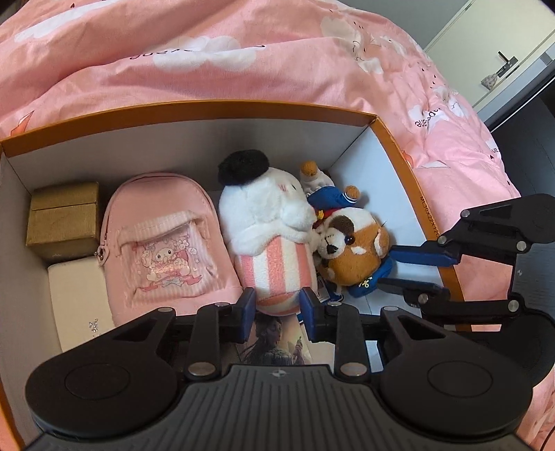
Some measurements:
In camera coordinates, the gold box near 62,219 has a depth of 127 millimeters.
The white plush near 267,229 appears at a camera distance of 175 millimeters.
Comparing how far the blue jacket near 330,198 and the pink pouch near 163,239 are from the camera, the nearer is the pink pouch.
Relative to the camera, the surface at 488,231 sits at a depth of 134 millimeters.
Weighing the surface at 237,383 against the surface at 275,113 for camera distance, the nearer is the surface at 237,383.
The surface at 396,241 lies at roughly 218 millimeters from the camera.
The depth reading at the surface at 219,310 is 104 millimeters.
